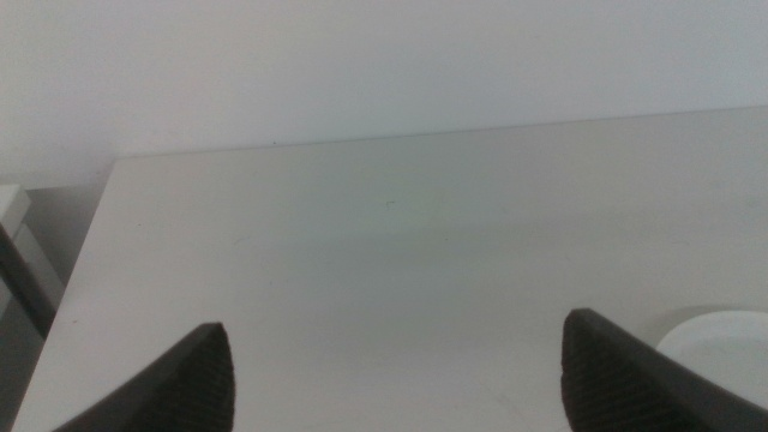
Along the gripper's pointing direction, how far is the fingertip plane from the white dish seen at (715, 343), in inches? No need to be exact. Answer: 10 in from the fingertips.
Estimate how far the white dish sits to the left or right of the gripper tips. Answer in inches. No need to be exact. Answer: Just about 10 in to the right.
